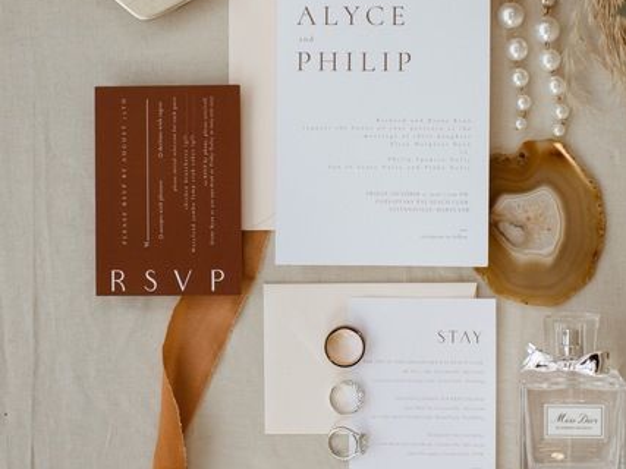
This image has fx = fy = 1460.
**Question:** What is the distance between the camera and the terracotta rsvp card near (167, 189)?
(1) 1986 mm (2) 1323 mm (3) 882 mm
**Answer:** (3)

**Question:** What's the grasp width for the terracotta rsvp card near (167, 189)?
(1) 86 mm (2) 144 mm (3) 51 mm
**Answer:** (1)

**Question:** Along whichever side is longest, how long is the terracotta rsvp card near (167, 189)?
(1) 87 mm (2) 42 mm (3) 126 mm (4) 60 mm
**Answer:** (3)

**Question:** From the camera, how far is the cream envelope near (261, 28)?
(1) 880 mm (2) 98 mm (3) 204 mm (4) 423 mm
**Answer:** (1)

